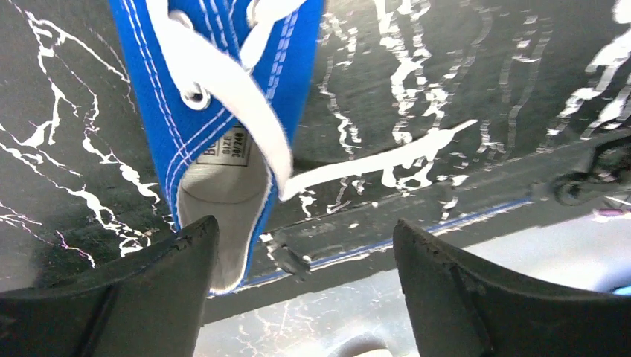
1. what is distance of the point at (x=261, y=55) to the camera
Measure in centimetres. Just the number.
9.9
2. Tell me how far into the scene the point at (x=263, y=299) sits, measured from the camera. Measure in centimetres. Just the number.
33.7
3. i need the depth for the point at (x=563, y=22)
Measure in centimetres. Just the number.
18.1
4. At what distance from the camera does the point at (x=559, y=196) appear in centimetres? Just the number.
30.6
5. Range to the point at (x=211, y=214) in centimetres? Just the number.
14.4
